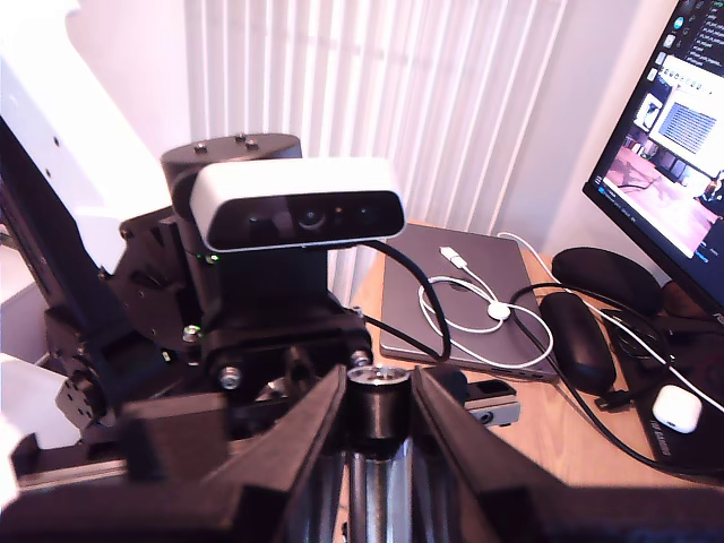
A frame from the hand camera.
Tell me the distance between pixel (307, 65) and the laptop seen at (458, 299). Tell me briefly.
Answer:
Just about 52.3 centimetres.
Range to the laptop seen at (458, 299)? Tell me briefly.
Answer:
About 73.6 centimetres from the camera.
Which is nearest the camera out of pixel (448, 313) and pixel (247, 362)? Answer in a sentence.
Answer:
Pixel (247, 362) is the nearer one.
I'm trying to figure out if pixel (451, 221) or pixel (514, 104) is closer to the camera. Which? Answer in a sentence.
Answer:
That's pixel (514, 104).
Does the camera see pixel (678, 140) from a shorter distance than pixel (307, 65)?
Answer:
Yep.
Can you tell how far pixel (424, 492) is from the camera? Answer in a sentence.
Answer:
Its depth is about 10.9 centimetres.
